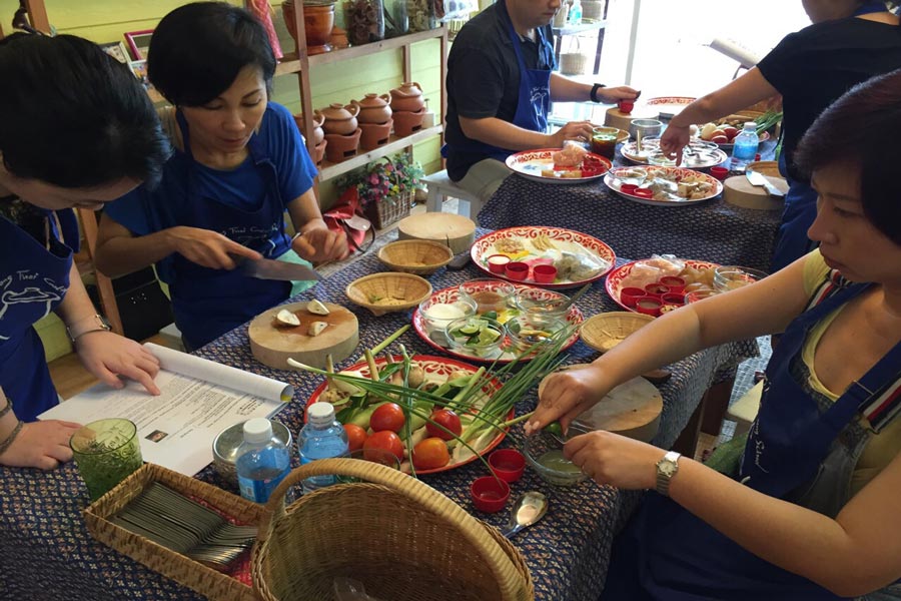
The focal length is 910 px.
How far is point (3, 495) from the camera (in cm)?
148.8
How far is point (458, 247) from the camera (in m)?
2.357
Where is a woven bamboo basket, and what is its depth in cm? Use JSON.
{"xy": [388, 291], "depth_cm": 214.0}
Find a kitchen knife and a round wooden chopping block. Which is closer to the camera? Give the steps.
Kitchen knife: pixel (277, 270), depth ≈ 205.2 cm
Round wooden chopping block: pixel (626, 410), depth ≈ 168.2 cm
Comparison: 168.2 < 205.2
Closer to the camera: round wooden chopping block
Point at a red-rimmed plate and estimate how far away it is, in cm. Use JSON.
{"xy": [437, 375], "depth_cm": 181.4}
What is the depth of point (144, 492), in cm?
145.4
